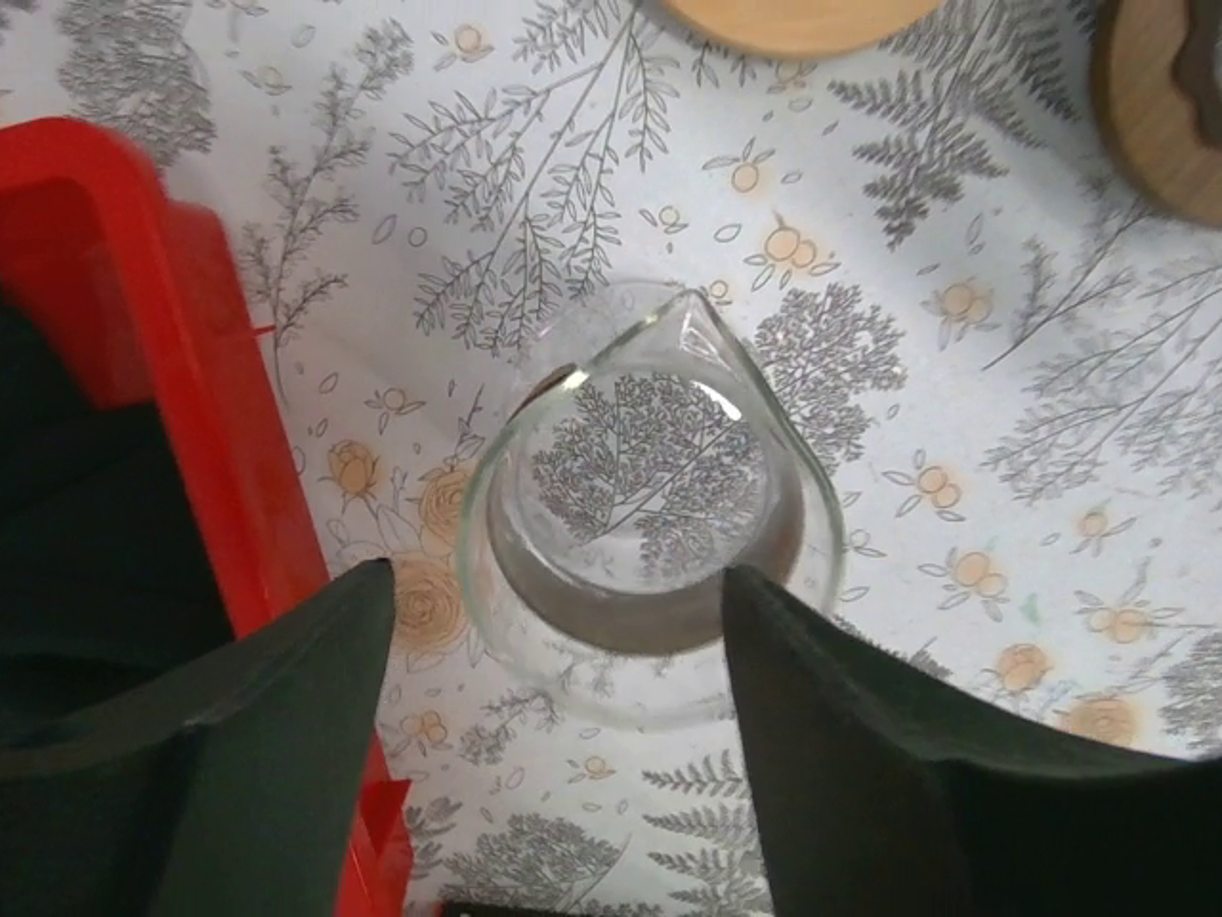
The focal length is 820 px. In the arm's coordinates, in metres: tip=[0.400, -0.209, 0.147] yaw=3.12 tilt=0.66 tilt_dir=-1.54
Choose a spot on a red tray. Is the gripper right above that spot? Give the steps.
Red tray: at (35, 199)
Spot straight below the gripper: (580, 436)
Gap right in the picture ≈ -0.140 m
Gap up in the picture ≈ 0.073 m
Picture right, in the arm's axes = (cos(yaw), sin(yaw)) = (cos(3.12), sin(3.12)) = (-1.000, 0.022)
Picture up, in the arm's axes = (-sin(yaw), cos(yaw)) = (-0.022, -1.000)
Move = gap right * picture right + gap up * picture up = -0.140 * (-1.000, 0.022) + 0.073 * (-0.022, -1.000) = (0.138, -0.076) m
Target = tip + move = (0.400, -0.209) + (0.138, -0.076) = (0.538, -0.285) m
Length of the move = sqrt(0.138^2 + (-0.076)^2) = 0.158 m
Lined up (within 0.02 m)? 0.158 >= 0.02, so no
